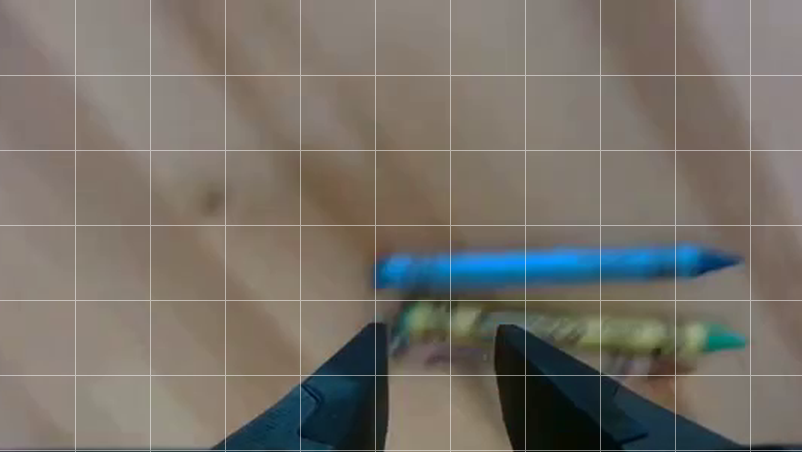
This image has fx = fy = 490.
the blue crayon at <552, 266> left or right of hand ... Right.
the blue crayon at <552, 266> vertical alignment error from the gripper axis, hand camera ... Up: 0.012 metres.
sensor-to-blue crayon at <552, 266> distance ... 0.126 metres.
